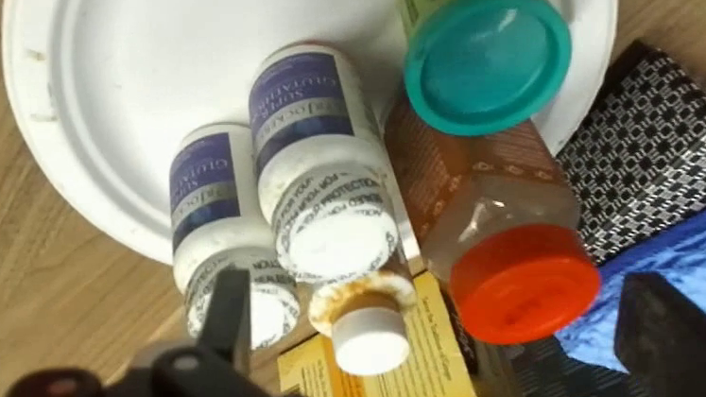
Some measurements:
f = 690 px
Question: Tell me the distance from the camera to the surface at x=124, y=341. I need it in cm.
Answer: Approx. 37.7 centimetres.

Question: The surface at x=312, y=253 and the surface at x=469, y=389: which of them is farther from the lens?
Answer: The surface at x=469, y=389.

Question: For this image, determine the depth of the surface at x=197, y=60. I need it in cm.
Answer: Approx. 25.7 centimetres.

